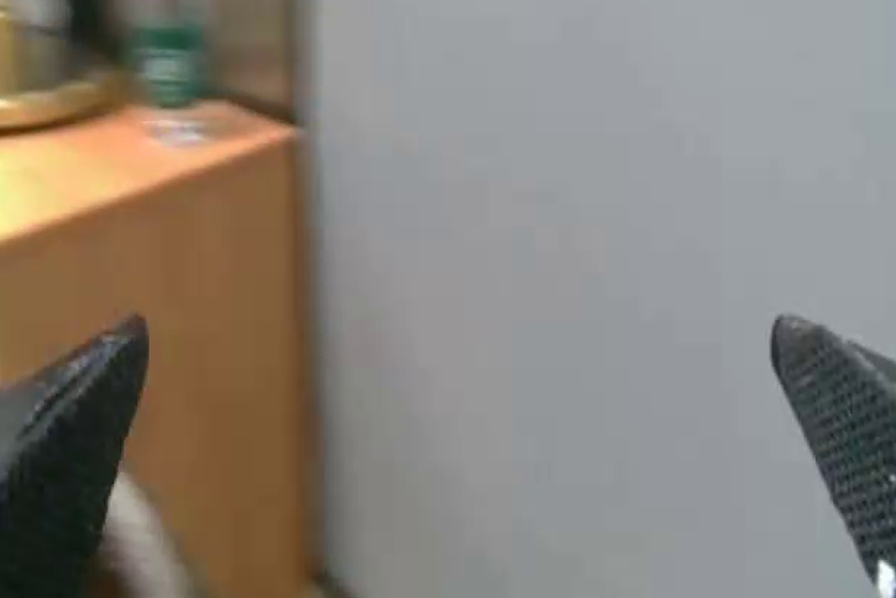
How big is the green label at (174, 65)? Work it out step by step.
Real span ≈ 5.5 cm
Opposite edges: (138, 67), (202, 64)
Span in pixels = √((202 - 138)² + (67 - 64)²) = 64 px
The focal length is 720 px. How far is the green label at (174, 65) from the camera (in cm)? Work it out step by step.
Distance = focal length × real span / span in pixels = 720 × 5.5 / 64 = 61.9 cm
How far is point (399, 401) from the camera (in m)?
0.68
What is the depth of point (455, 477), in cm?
66.4
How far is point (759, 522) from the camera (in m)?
0.47
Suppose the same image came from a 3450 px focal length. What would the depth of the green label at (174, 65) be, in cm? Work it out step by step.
Distance = focal length × real span / span in pixels = 3450 × 5.5 / 64 = 296.5 cm
